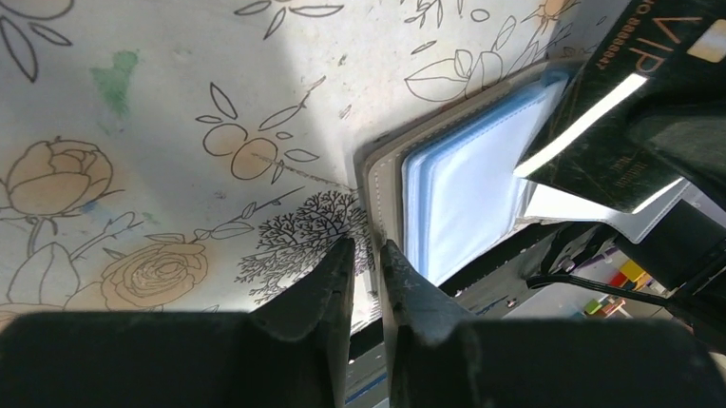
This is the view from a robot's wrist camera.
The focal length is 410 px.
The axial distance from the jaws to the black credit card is 2.5 cm.
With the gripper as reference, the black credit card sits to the right.
